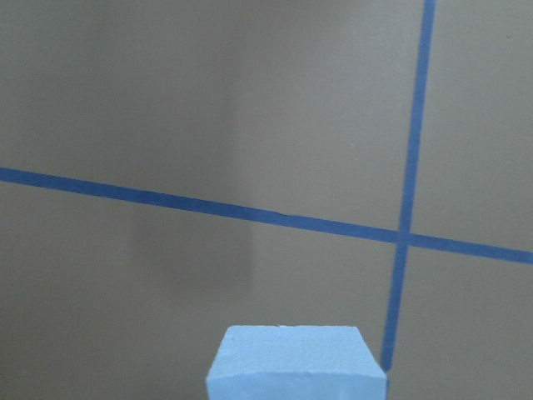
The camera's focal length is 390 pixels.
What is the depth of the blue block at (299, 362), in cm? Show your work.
Real size ≈ 5.5 cm
Edge pixels: (213, 362), (376, 362)
Apparent size = 376 - 213 = 163 px
Depth = focal length × real size / apparent size = 390 × 5.5 / 163 = 13.2 cm
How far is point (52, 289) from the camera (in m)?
0.28
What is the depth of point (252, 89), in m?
0.31
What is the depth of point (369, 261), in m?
0.30
